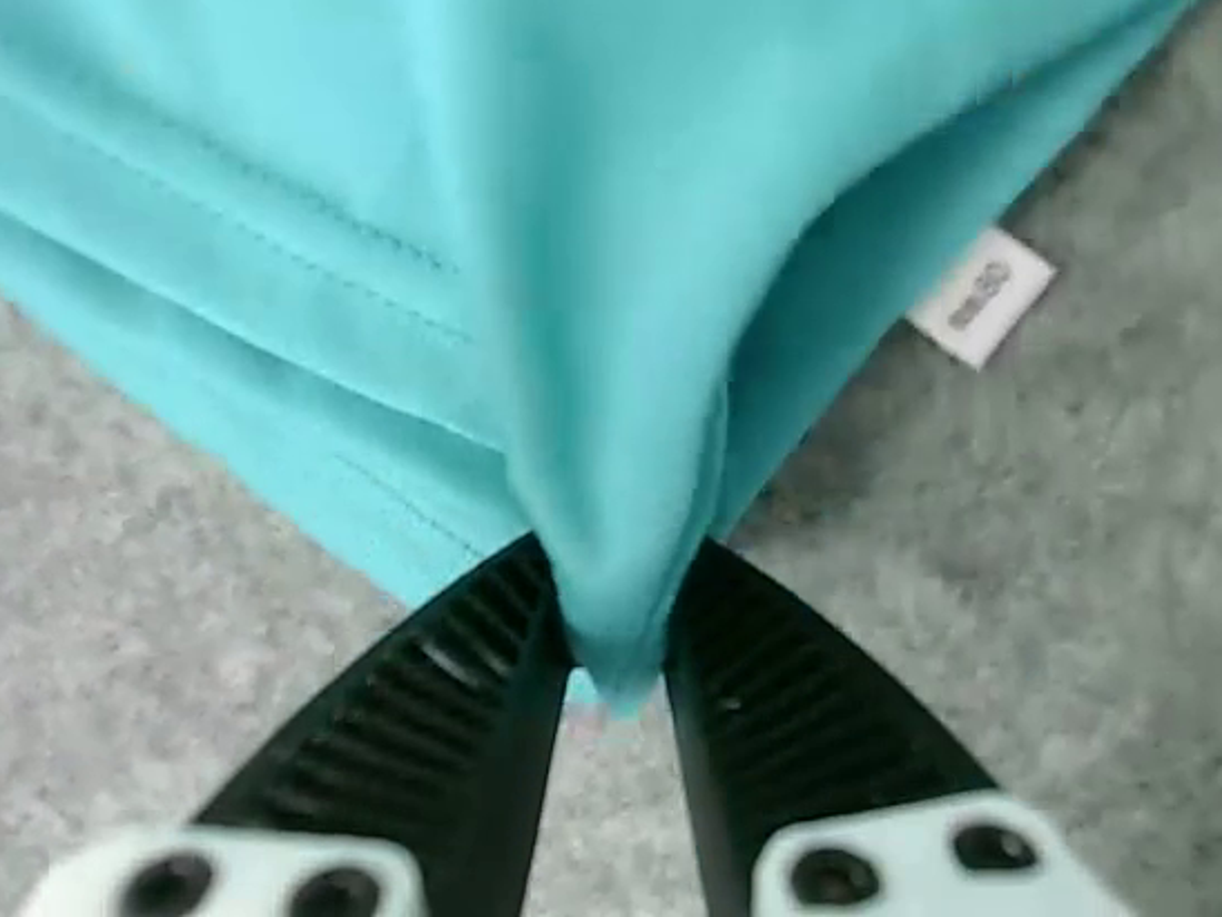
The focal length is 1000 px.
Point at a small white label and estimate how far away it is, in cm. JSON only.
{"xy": [1000, 280], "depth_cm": 12.5}
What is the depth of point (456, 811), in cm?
8.3
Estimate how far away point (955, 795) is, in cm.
8.3
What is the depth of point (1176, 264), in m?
0.12
